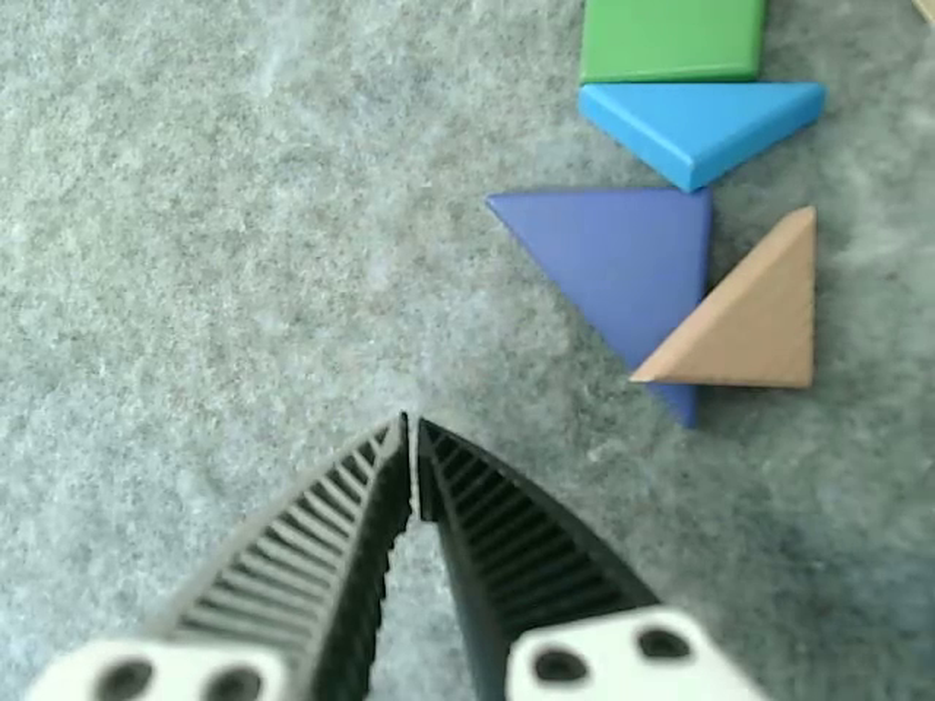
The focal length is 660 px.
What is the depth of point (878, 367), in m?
0.120
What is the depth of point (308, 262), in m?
0.149
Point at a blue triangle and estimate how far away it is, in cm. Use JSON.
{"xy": [624, 251], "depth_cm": 12.7}
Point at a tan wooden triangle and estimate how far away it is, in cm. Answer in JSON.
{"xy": [748, 336], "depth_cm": 11.5}
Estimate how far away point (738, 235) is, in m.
0.127
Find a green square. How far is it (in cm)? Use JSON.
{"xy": [637, 40], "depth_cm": 12.6}
